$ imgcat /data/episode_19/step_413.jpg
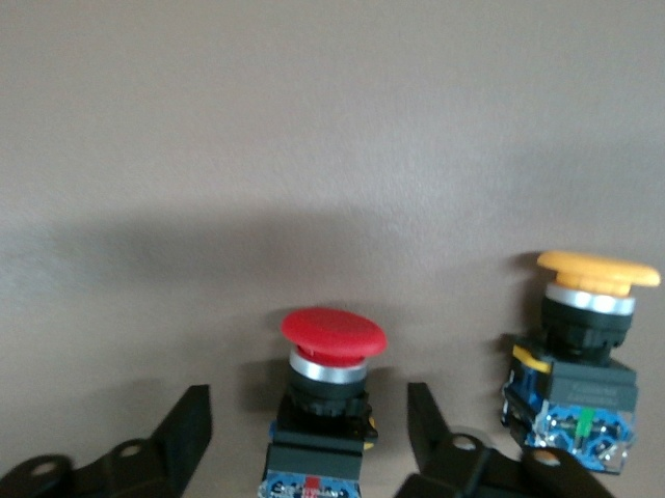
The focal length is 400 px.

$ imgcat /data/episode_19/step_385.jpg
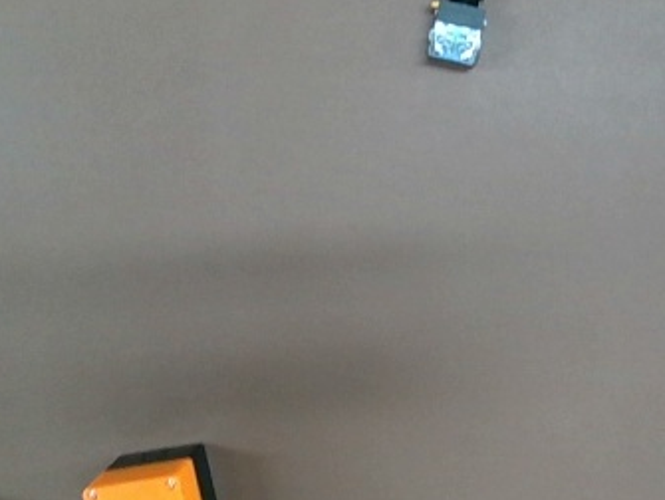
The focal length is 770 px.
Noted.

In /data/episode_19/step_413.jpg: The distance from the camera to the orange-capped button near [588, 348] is 0.140 m.
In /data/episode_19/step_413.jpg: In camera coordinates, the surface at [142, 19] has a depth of 0.151 m.
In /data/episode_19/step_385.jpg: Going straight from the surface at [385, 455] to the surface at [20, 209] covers 0.337 m.
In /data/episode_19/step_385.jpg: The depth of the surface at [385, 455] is 0.603 m.
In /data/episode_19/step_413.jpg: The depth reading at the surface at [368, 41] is 0.155 m.
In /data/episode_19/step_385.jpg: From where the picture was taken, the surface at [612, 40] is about 0.533 m away.
